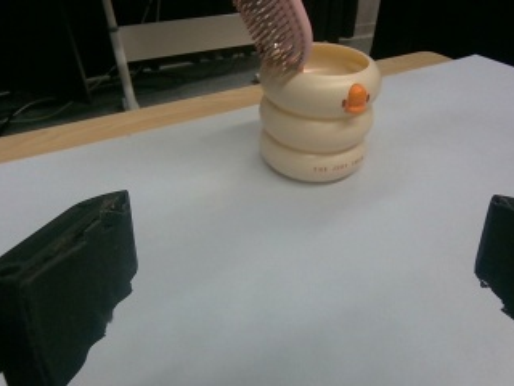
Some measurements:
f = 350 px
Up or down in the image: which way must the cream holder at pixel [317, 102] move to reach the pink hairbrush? up
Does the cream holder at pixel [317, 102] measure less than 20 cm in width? yes
